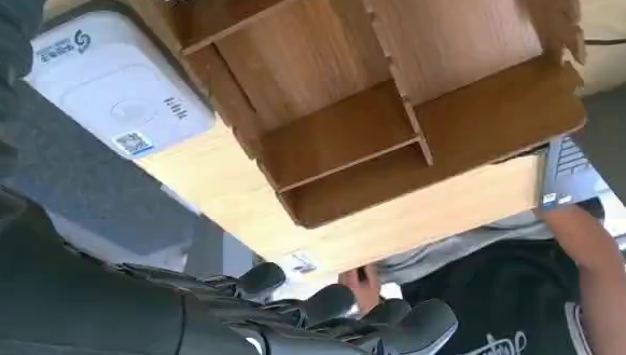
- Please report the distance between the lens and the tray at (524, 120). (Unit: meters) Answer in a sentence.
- The camera sees the tray at (524, 120) at a depth of 0.273 m.
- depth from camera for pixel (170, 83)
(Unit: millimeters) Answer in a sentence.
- Measured from the camera, pixel (170, 83) is 334 mm away.
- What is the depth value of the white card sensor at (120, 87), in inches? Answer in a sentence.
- The white card sensor at (120, 87) appears at a camera distance of 12.6 in.
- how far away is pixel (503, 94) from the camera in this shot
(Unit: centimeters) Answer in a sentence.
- Looking through the camera, pixel (503, 94) is about 28.7 cm away.
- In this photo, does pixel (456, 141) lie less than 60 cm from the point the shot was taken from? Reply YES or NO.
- YES
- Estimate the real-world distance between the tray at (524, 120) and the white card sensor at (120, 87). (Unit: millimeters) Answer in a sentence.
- The vector from the tray at (524, 120) to the white card sensor at (120, 87) has a length of 261 mm.
